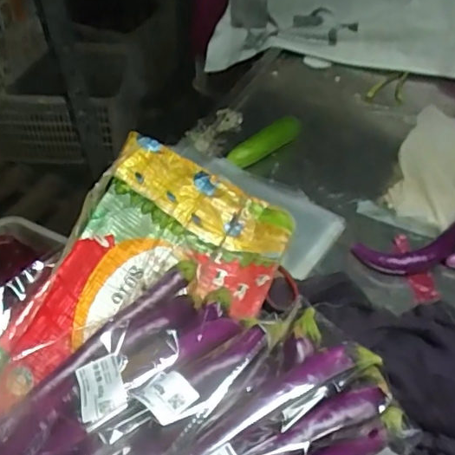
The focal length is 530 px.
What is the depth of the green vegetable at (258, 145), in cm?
77.8
